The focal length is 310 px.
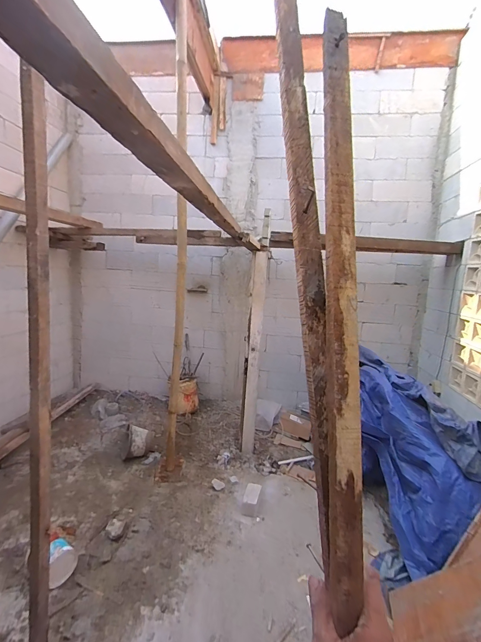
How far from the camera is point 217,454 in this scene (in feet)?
8.916

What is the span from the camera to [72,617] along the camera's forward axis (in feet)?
4.923

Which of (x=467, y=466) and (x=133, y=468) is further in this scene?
(x=133, y=468)

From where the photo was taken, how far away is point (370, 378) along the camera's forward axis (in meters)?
2.418

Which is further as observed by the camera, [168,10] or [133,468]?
[133,468]

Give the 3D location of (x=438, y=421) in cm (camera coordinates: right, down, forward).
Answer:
(122.0, 61.3, 191.7)

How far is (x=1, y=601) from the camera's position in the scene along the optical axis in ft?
5.123

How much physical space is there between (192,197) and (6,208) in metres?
1.517

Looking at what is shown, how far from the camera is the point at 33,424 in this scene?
3.777 ft

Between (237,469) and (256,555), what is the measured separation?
0.724 meters

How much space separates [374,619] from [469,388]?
102.68 inches

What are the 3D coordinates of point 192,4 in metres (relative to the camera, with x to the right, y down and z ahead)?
(-0.315, -2.092, 2.041)

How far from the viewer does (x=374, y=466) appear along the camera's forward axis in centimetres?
233.9

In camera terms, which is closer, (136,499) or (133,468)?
(136,499)

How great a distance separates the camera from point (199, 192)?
125.3cm

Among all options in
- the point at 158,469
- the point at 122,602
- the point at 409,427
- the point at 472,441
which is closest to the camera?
the point at 122,602

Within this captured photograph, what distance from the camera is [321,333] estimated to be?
342 mm

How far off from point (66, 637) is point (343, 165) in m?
2.078

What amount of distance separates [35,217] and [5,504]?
2.004 meters

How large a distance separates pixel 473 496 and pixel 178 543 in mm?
1698

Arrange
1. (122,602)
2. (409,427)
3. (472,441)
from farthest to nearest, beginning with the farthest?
(409,427) → (472,441) → (122,602)

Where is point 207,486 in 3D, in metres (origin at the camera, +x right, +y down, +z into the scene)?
(-0.240, 1.219, 2.354)

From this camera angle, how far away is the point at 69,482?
2299mm
